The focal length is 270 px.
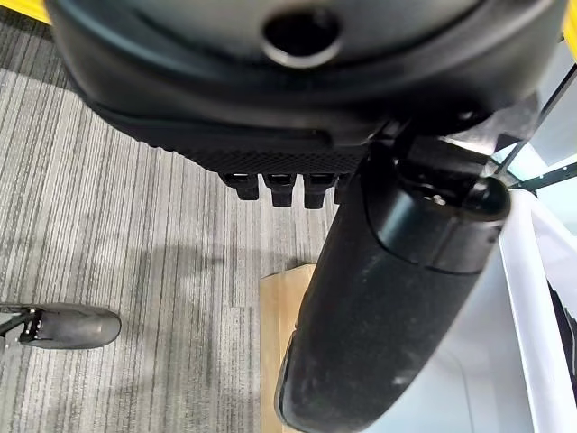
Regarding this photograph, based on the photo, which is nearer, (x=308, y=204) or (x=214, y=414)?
(x=308, y=204)

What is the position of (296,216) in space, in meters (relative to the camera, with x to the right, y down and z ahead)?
(-0.009, -0.026, 0.742)

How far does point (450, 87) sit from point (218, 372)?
0.598m

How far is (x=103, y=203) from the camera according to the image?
51.8 cm

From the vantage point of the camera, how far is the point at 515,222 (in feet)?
0.768

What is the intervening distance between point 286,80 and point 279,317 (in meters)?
0.547

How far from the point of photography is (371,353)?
0.250 feet

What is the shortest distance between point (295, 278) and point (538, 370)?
1.250ft

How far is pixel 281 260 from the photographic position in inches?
26.44

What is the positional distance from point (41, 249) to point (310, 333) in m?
0.572

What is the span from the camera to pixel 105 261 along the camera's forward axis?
494 millimetres

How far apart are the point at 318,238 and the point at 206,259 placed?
31.3 cm

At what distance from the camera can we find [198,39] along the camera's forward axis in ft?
0.143

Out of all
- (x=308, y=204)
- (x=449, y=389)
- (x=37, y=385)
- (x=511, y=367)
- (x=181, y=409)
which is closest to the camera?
(x=308, y=204)

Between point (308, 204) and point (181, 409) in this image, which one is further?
point (181, 409)

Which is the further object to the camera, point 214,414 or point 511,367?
point 214,414

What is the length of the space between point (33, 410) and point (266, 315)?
1.257 ft

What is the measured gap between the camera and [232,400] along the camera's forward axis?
525 millimetres

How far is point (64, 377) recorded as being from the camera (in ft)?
1.387

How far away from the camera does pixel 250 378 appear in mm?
553

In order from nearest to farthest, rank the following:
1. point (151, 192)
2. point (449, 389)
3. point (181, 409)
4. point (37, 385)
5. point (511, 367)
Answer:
1. point (511, 367)
2. point (449, 389)
3. point (37, 385)
4. point (181, 409)
5. point (151, 192)

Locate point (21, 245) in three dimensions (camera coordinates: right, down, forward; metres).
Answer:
(-0.451, 0.034, 0.442)

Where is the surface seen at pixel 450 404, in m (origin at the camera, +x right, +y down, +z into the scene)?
(0.139, 0.164, 0.249)
